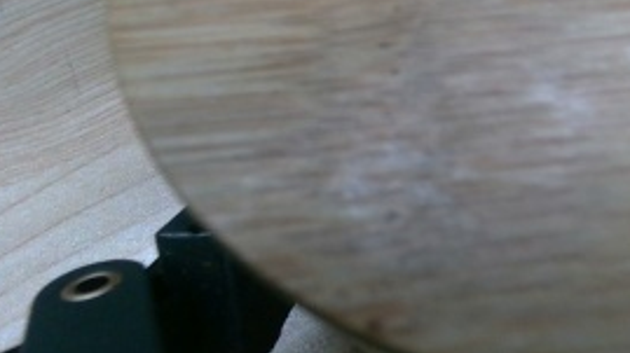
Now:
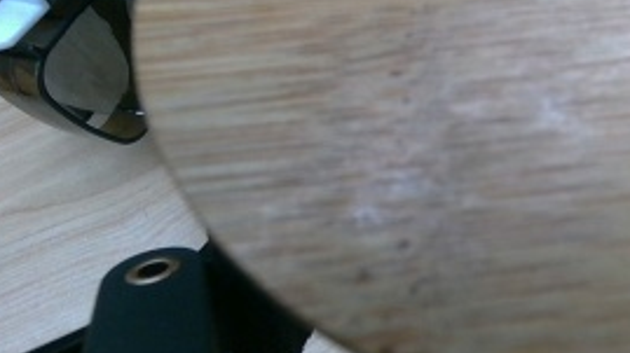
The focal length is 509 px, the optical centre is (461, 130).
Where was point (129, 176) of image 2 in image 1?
out of view
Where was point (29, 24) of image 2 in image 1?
out of view
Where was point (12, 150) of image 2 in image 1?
out of view
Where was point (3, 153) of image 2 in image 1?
out of view
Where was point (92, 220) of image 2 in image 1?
out of view
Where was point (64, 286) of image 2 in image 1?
out of view
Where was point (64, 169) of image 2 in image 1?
out of view
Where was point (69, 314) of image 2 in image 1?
out of view
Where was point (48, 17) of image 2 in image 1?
out of view
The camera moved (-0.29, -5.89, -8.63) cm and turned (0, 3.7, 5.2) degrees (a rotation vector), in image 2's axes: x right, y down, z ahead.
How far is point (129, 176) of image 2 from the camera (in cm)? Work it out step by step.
Same point in image 1: out of view, so can't triangulate
Depth ≈ 22.8 cm
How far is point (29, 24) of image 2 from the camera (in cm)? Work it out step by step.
Same point in image 1: out of view, so can't triangulate
Depth ≈ 13.9 cm
